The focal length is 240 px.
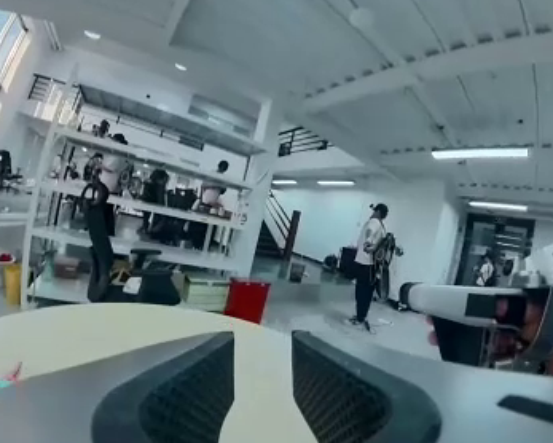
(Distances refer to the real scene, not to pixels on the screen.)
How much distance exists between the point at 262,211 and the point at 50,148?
2.05 metres

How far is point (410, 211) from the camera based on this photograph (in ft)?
15.44

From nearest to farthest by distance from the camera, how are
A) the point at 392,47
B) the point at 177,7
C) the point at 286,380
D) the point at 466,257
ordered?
1. the point at 286,380
2. the point at 177,7
3. the point at 392,47
4. the point at 466,257

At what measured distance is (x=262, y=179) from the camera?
2624 mm

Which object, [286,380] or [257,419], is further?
[286,380]

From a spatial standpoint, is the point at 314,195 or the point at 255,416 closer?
the point at 255,416

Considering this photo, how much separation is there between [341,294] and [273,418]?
434.1cm

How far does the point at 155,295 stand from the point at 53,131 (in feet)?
4.66

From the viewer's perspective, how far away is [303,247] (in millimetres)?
6100

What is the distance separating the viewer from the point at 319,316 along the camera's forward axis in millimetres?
3262

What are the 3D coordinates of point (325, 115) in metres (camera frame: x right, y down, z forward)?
(0.751, -1.590, 3.401)

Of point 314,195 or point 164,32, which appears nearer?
point 164,32

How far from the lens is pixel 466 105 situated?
216.6cm

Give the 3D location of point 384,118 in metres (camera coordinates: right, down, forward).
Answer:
(1.525, -1.431, 3.066)

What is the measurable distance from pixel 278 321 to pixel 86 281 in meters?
2.10

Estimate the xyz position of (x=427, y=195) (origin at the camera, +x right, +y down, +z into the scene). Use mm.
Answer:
(3116, -531, 4504)

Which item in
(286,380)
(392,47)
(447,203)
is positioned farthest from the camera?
(447,203)

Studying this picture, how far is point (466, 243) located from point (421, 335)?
11.565 ft

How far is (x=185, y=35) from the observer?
211.1 centimetres

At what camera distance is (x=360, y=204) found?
5295mm

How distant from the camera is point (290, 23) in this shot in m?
1.78

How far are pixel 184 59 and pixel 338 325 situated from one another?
3773 mm

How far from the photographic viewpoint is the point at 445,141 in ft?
10.11
